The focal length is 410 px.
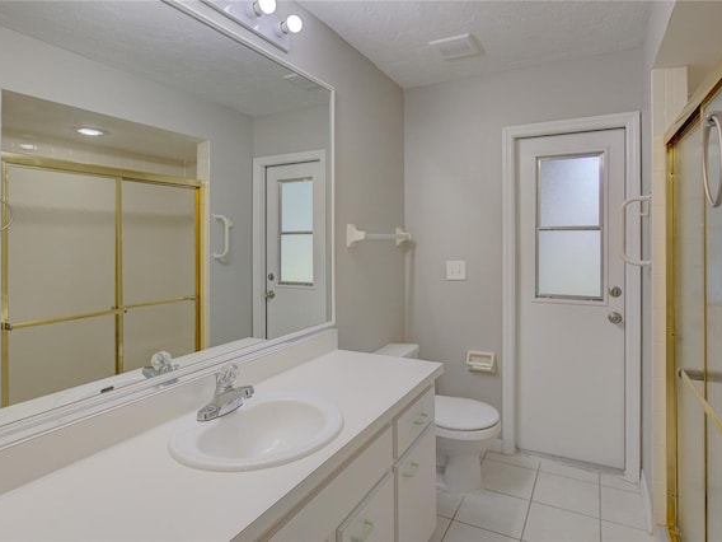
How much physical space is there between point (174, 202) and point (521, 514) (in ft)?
6.53

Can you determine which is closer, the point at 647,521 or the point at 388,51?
the point at 647,521

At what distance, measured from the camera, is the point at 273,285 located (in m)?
1.72

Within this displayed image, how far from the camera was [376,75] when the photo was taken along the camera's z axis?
239cm

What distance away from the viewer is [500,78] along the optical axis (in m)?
2.43

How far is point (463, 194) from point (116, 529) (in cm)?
231

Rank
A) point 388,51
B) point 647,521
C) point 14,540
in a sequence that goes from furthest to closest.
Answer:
point 388,51 → point 647,521 → point 14,540

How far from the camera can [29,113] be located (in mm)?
953

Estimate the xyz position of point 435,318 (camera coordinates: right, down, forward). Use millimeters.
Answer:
(489, 312, 2678)

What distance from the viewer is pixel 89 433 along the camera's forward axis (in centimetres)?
101

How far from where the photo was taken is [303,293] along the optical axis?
186 centimetres

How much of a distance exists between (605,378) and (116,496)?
2322mm

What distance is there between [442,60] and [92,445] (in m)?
2.30

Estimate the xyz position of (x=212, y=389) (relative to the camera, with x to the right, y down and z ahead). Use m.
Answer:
(-0.47, 0.38, 1.35)

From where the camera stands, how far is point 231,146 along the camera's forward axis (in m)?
1.52

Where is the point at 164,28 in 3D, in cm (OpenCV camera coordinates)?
(-59, -72, 126)

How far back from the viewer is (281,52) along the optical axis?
168 cm

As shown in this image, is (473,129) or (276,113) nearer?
(276,113)

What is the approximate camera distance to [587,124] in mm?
2201

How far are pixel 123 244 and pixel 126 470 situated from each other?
56cm

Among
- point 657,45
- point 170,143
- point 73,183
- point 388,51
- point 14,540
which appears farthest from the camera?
point 388,51

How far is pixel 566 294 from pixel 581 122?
3.14 feet

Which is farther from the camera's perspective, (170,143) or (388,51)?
(388,51)
